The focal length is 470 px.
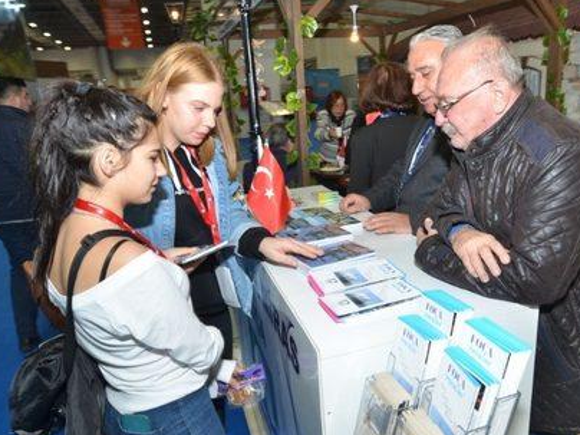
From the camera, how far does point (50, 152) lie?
3.74ft

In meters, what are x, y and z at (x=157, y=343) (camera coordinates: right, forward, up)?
(-0.30, 1.10, -0.29)

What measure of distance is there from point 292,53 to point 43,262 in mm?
2216

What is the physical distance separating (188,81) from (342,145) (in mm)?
4481

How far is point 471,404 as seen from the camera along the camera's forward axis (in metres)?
0.74

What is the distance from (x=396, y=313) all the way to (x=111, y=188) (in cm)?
75

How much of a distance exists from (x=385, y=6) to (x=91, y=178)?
252 inches

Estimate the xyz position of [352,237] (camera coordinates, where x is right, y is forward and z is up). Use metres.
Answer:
(0.24, 1.72, -0.08)

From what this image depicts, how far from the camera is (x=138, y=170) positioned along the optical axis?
118 centimetres

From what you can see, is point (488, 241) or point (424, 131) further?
point (424, 131)

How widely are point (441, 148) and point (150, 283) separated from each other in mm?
1317

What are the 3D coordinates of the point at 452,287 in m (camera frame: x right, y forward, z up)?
(0.45, 1.24, -0.19)

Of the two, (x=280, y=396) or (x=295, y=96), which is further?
(x=295, y=96)

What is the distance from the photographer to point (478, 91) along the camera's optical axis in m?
1.14

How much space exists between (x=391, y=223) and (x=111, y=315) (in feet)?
3.57

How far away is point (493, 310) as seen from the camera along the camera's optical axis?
3.64 feet

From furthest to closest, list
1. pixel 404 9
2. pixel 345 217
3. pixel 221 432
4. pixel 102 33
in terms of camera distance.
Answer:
pixel 102 33 > pixel 404 9 > pixel 345 217 > pixel 221 432

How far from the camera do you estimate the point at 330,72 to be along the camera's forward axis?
32.8ft

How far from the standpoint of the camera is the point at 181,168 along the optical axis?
1677mm

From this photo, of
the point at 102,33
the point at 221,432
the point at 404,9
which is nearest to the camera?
the point at 221,432

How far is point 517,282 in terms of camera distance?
1039mm

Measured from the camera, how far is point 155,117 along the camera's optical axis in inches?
48.6

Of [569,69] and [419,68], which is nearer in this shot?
[419,68]
